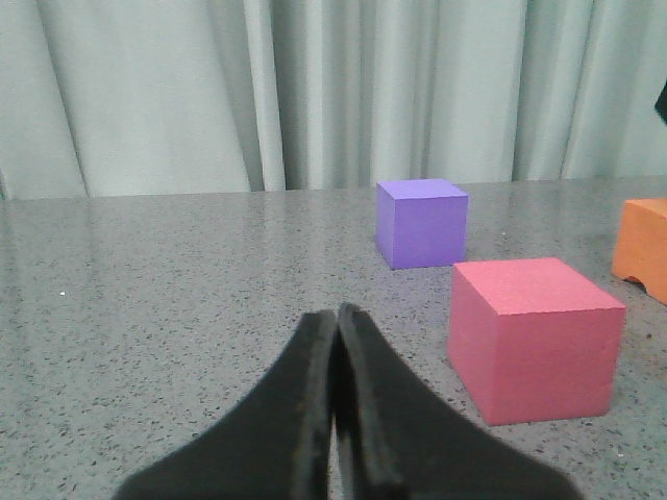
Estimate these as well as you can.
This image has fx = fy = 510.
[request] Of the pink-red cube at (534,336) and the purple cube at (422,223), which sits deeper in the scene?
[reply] purple cube
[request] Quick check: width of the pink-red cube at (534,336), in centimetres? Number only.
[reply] 8.7
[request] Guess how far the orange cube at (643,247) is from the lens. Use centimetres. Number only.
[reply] 36.8
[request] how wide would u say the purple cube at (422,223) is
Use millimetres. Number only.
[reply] 77
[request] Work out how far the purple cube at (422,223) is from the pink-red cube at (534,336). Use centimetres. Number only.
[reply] 18.4
